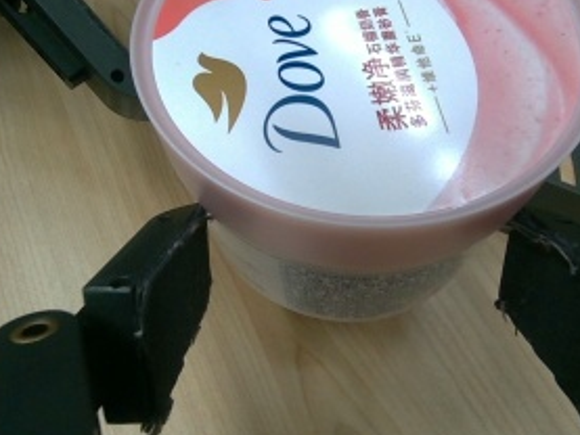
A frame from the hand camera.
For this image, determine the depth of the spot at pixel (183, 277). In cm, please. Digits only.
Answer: 8
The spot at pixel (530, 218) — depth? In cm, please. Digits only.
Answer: 9
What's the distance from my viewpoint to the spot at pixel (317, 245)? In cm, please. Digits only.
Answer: 7
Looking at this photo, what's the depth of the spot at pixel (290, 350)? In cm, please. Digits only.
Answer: 17
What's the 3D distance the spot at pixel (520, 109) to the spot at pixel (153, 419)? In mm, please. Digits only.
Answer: 74
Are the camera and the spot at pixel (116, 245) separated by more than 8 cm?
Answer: yes
